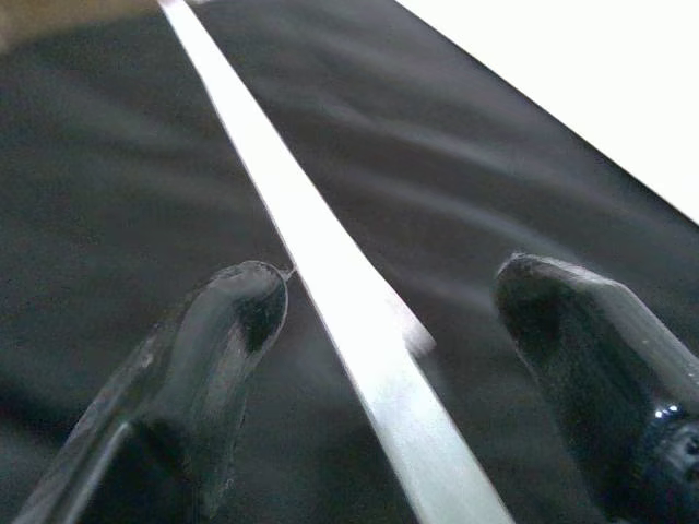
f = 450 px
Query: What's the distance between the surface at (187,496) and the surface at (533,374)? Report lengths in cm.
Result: 6.5 centimeters.
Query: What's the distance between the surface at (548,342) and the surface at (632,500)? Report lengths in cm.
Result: 2.7 centimeters.
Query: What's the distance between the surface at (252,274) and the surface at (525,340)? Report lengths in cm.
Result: 5.6 centimeters.
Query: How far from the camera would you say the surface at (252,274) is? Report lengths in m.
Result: 0.087 meters.
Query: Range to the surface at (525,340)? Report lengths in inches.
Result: 3.5 inches.
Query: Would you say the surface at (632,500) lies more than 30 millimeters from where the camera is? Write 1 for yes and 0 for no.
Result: 1
